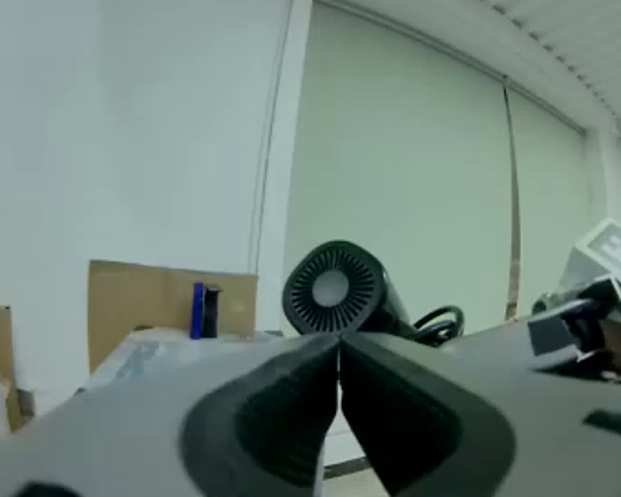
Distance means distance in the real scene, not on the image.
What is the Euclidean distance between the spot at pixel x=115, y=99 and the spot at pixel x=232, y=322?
0.94 m.
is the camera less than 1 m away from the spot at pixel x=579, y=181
No.
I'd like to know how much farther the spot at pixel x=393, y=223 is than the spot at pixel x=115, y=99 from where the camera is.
0.57 m.
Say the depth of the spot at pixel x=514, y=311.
1.79 m.
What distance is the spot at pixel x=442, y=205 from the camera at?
1.51 m.
